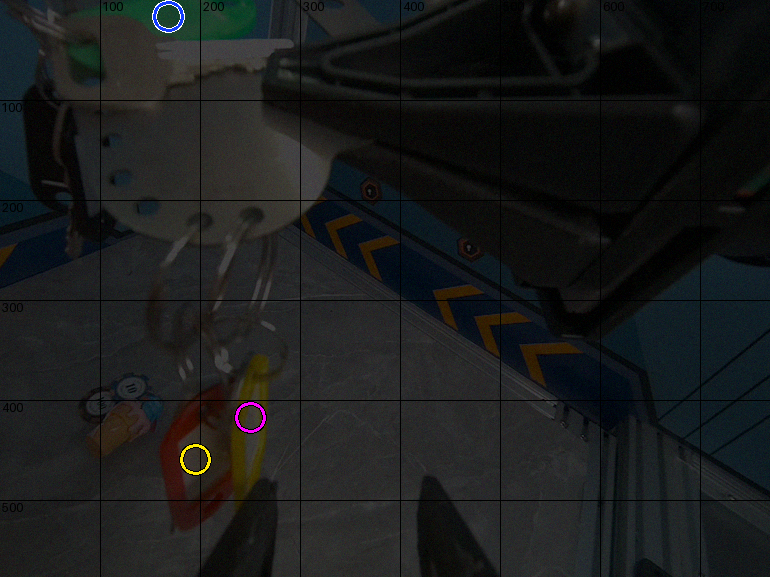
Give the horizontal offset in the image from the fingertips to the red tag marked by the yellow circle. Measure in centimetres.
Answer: 3.5 to the left
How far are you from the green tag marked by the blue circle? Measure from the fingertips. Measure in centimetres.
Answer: 11.8
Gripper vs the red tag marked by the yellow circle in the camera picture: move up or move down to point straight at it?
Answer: up
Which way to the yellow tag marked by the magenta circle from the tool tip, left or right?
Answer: left
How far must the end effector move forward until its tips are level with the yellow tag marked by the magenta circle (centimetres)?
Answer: 0.5
